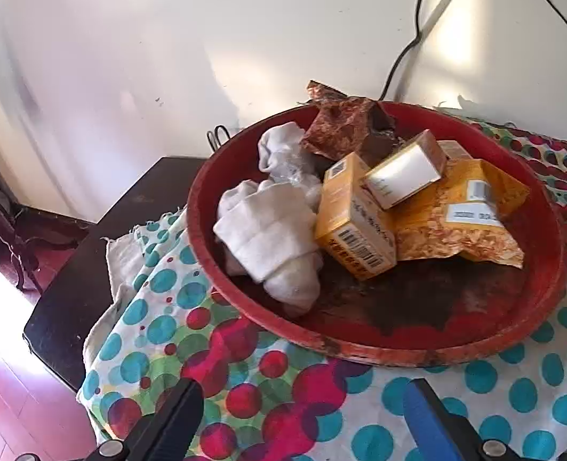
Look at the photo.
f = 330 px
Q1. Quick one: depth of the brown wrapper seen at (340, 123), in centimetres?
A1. 28.0 centimetres

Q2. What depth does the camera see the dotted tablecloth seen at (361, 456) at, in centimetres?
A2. 14.3 centimetres

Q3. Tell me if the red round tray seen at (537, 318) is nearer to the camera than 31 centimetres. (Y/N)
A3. Y

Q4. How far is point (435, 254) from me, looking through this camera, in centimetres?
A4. 20.2 centimetres

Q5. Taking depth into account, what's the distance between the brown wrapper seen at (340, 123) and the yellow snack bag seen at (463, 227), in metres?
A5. 0.144 metres

